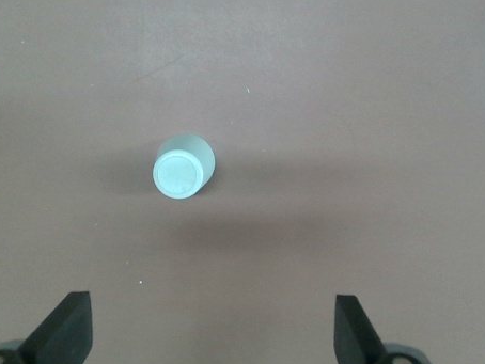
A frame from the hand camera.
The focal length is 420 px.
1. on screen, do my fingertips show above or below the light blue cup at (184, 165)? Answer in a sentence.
In the image, the fingertips are below the light blue cup at (184, 165).
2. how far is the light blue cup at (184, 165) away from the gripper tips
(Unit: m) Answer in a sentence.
Right now, the light blue cup at (184, 165) is 0.302 m from the gripper tips.
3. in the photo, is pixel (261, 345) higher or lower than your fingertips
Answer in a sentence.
Pixel (261, 345) is lower in the photo.
